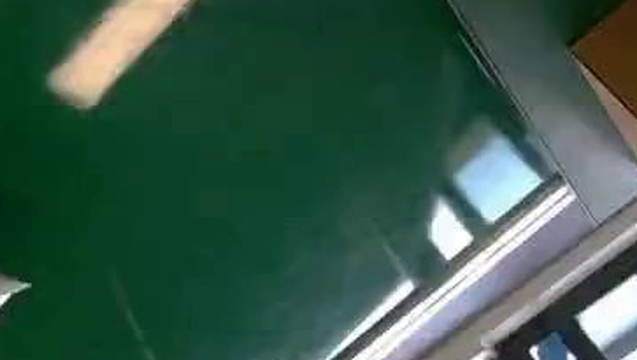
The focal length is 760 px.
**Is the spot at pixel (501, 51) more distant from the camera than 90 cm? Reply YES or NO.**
NO

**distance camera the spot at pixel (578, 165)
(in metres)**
0.531 m.

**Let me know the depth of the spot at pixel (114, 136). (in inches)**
12.9 in.

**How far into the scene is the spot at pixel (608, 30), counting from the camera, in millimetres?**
About 397 mm.

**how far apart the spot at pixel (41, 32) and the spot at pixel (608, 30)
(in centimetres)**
Estimated: 27.4 cm.

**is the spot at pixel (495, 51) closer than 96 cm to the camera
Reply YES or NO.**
YES

